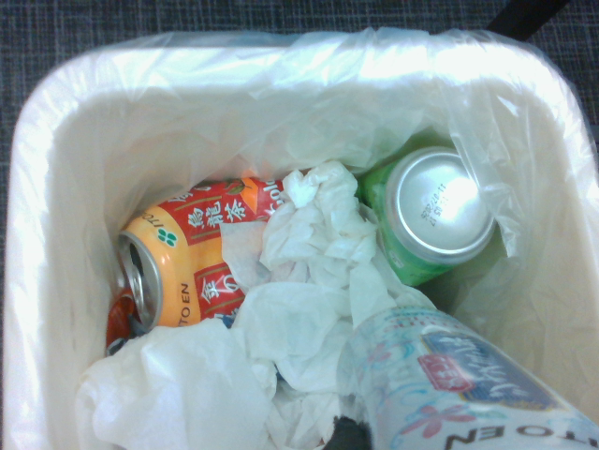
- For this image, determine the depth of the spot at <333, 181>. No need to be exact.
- 12 inches
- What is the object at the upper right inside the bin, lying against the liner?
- A green can
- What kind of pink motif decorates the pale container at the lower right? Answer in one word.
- Flowers
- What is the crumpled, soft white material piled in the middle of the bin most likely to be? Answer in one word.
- Tissues
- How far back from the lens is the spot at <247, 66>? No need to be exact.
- 9 inches
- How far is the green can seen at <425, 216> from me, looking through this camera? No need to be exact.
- 10 inches
